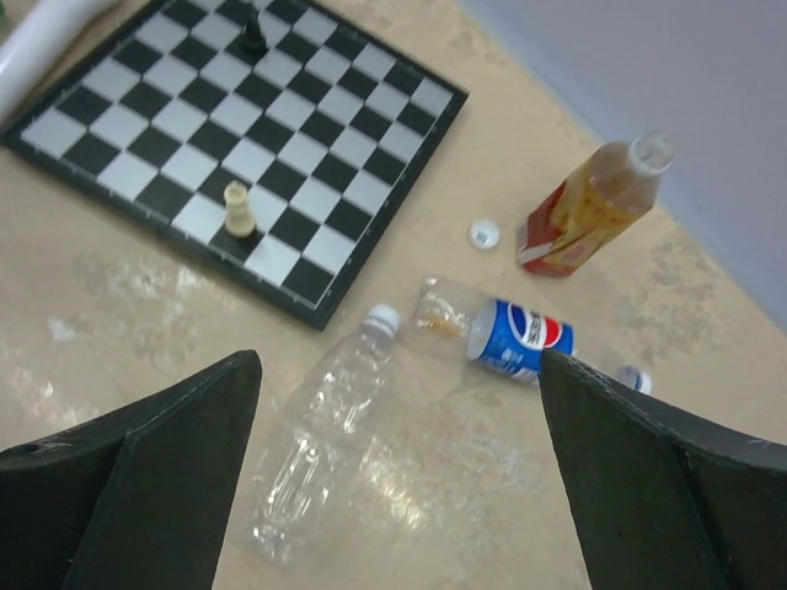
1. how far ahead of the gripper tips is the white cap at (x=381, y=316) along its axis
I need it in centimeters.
Roughly 17.5 cm.
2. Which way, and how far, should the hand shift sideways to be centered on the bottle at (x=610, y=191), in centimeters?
It's 16.2 cm to the right.
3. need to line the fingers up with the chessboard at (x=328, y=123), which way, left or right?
Looks like left.
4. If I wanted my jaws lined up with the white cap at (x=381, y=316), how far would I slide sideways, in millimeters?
About 17 mm to the left, I think.
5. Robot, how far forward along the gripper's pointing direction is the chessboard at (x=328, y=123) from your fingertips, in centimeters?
Around 35.6 cm forward.
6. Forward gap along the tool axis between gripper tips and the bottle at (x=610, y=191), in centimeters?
Looks like 22.4 cm.
